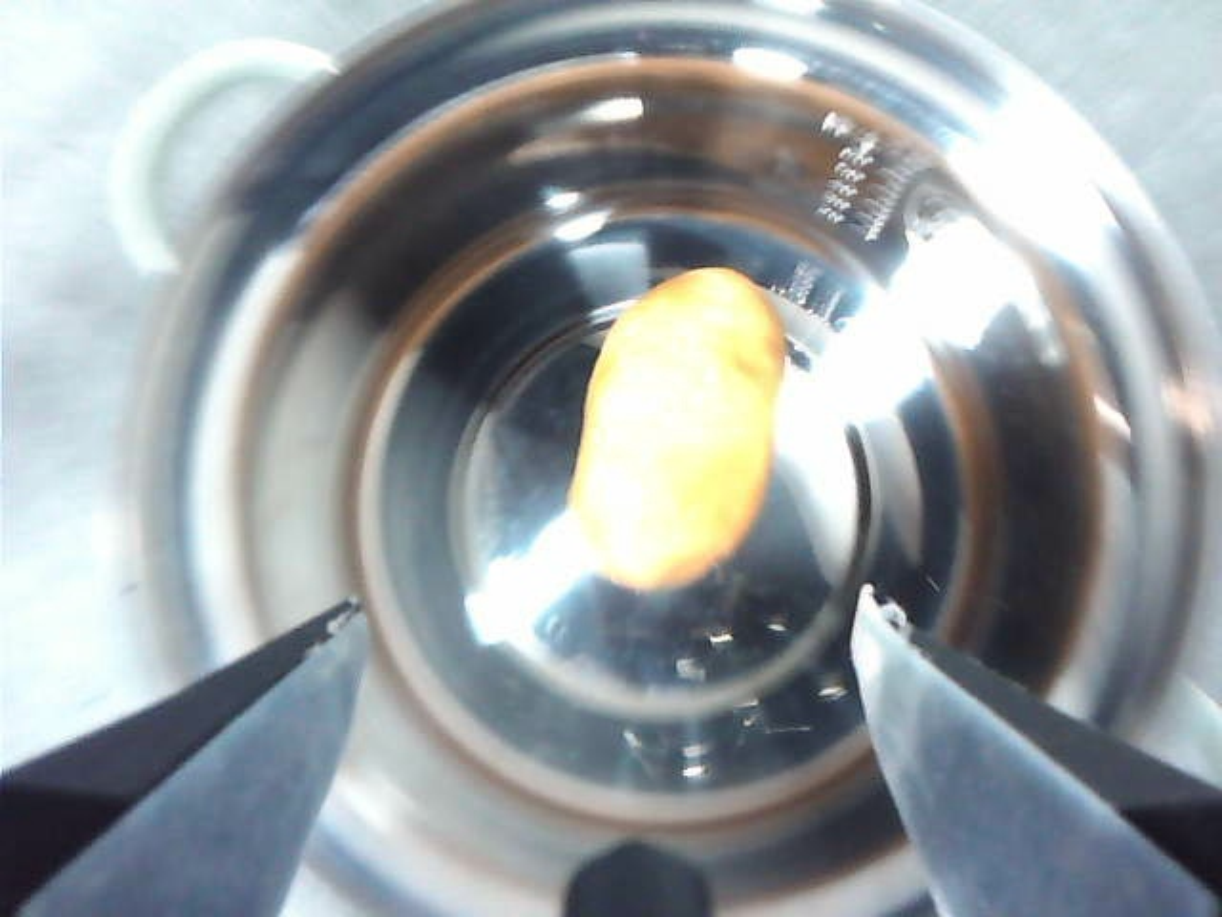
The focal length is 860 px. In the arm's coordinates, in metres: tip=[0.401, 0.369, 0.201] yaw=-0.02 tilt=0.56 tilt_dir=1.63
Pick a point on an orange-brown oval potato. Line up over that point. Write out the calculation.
Orange-brown oval potato: at (676, 425)
Where the gripper would land: (642, 620)
Offset right in the image ≈ 0.009 m
Offset up in the image ≈ 0.045 m
Image right, in the arm's axes = (cos(yaw), sin(yaw)) = (cos(-0.02), sin(-0.02)) = (1.000, -0.020)
Image up, in the arm's axes = (-sin(yaw), cos(yaw)) = (0.020, 1.000)
Move = offset right · image right + offset up · image up = 0.009 · (1.000, -0.020) + 0.045 · (0.020, 1.000) = (0.010, 0.045) m
Target = tip + move = (0.401, 0.369) + (0.010, 0.045) = (0.411, 0.414) m
Length of the move = √(0.010² + 0.045²) = 0.046 m
Lined up before moving (within 0.02 m)? 0.046 ≥ 0.02, so no
